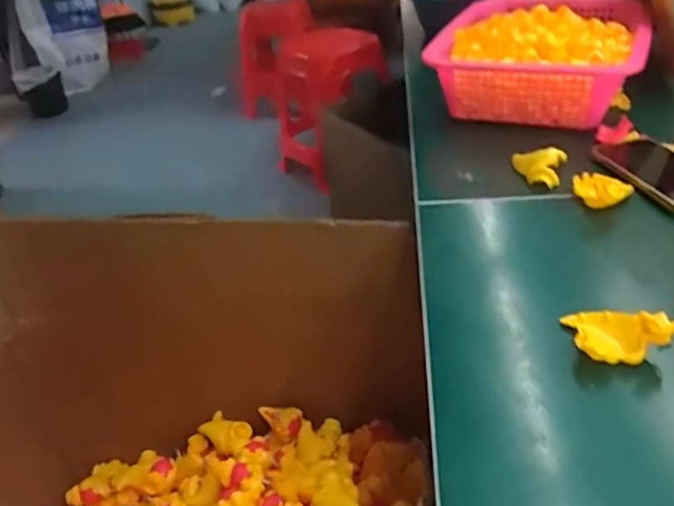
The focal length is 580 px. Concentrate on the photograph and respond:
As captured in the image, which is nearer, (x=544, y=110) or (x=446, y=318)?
(x=446, y=318)

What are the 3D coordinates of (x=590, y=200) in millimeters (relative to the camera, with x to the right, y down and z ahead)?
(249, -51, 573)

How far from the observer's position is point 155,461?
0.959m

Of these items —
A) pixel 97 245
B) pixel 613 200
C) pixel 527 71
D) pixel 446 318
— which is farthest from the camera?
pixel 97 245

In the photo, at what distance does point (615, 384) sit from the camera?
1.403 feet

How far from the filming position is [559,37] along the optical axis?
729mm

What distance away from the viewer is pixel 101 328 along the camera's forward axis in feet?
3.129

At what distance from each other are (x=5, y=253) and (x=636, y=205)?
0.753 meters

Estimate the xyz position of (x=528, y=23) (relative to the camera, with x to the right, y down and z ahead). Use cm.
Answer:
(25.4, -30.3, 77.1)

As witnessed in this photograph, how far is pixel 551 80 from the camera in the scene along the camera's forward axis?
687 mm

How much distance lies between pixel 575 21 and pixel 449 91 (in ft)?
0.643

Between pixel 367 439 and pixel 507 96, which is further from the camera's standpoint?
pixel 367 439

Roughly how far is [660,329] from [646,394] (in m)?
0.052

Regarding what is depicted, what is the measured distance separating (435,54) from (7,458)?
3.513 feet

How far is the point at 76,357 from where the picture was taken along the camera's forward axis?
990 millimetres

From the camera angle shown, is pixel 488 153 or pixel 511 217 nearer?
pixel 511 217

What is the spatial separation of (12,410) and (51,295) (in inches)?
13.87

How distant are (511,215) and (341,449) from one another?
1.526ft

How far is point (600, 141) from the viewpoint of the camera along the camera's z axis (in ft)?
2.211

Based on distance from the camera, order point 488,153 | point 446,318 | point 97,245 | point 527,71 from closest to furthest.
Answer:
point 446,318 < point 527,71 < point 97,245 < point 488,153

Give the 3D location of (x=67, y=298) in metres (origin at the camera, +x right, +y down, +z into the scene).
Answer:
(-0.400, 0.067, 0.867)

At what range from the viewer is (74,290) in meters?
0.853

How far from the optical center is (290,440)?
86.8 cm
